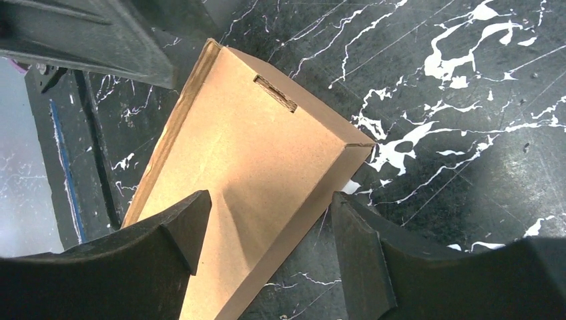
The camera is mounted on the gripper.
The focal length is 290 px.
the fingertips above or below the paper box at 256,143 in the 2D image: below
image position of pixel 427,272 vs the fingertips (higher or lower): lower
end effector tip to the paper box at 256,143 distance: 1.1 in
